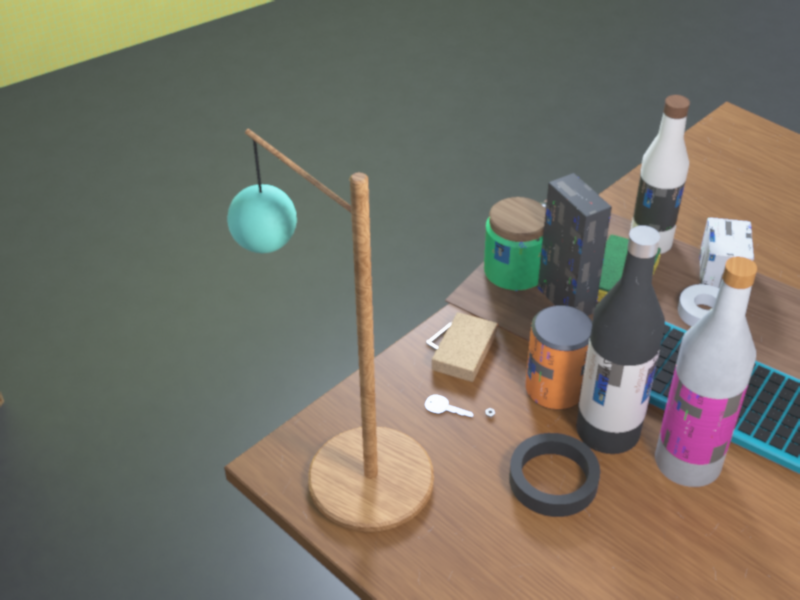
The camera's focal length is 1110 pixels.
> Which is at a greater distance from the camera, the spot at pixel [611, 266] or the can located at [557, 356]?
The spot at pixel [611, 266], it's more distant.
> Is the bottle located at [622, 353] more than 0.9 m from where the picture was taken?
Yes
> The spot at pixel [218, 196]: how much farther than the key located at [442, 406] in metres?
My estimate is 1.5 m.
> How far is the spot at pixel [74, 549] from where the picture was taken in metres?
I'd estimate 2.1 m.
> Report the depth value at the spot at pixel [529, 6]. I need it in metres.
I'd say 3.6 m.
> I'd like to know which is nearer the camera: the spot at pixel [734, 228] or the spot at pixel [356, 79].
The spot at pixel [734, 228], by the look of it.
> Find the depth of the spot at pixel [758, 275]. I need it in metres.
Roughly 1.5 m.
